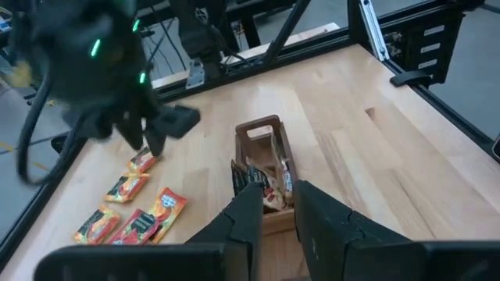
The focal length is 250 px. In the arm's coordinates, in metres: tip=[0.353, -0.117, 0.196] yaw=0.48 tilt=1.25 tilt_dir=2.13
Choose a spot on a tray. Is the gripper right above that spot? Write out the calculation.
Tray: at (262, 144)
Going straight down, the gripper lands: below the image
Error right in the image ≈ -0.038 m
Error up in the image ≈ 0.239 m
Image right, in the arm's axes = (cos(yaw), sin(yaw)) = (cos(0.48), sin(0.48)) = (0.887, 0.462)
Image up, in the arm's axes = (-sin(yaw), cos(yaw)) = (-0.462, 0.887)
Move = error right × image right + error up × image up = -0.038 × (0.887, 0.462) + 0.239 × (-0.462, 0.887) = (-0.144, 0.194) m
New position = tip + move = (0.353, -0.117) + (-0.144, 0.194) = (0.209, 0.077) m
Distance to move = √((-0.144)² + 0.194²) = 0.242 m
Lined up (within 0.02 m)? 0.242 ≥ 0.02, so no
